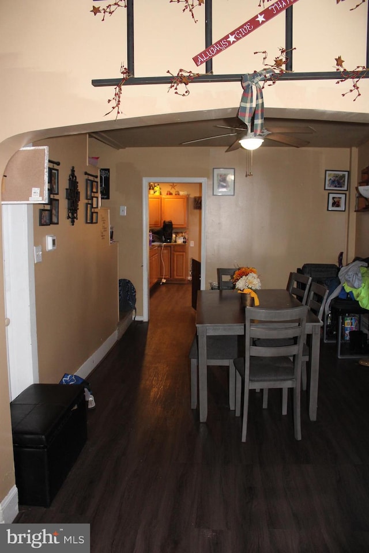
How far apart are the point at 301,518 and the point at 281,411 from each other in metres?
1.27

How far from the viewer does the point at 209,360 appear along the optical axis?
3334 mm

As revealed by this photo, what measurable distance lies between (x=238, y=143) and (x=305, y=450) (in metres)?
2.73

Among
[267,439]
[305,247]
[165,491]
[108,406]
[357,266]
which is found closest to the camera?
[165,491]

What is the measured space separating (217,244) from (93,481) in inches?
172

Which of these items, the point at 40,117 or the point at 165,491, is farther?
the point at 165,491

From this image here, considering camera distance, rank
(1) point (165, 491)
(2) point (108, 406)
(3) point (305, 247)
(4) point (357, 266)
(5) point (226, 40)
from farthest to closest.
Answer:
1. (3) point (305, 247)
2. (4) point (357, 266)
3. (2) point (108, 406)
4. (1) point (165, 491)
5. (5) point (226, 40)

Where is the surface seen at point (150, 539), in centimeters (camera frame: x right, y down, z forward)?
(-17, 130, 212)

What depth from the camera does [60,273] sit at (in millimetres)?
3561

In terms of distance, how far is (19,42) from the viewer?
203cm

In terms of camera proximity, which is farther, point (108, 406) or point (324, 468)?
point (108, 406)

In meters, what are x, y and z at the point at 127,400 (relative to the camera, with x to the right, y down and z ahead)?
(-0.50, 1.08, 3.74)

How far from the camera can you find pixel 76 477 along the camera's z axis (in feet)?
8.62

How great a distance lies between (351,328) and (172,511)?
3.51 m

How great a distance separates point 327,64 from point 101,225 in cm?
326

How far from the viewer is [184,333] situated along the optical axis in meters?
5.87

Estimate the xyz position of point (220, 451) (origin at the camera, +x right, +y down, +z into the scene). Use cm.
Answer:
(24, 119, 291)

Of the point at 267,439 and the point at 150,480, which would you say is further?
the point at 267,439

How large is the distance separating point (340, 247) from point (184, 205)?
14.1ft

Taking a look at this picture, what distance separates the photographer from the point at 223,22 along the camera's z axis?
6.47 feet

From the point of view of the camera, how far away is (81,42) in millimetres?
2018

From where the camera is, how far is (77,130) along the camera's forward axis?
2121 millimetres

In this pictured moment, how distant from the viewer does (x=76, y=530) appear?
7.16ft
